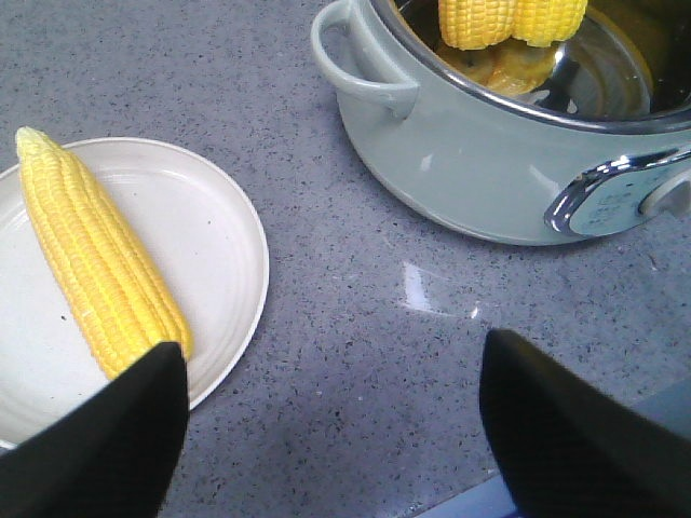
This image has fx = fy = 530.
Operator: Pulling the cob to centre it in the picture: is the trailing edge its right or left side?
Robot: left
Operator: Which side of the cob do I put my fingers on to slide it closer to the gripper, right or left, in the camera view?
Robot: left
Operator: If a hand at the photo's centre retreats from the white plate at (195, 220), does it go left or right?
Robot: right
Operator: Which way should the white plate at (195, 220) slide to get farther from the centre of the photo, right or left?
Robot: left
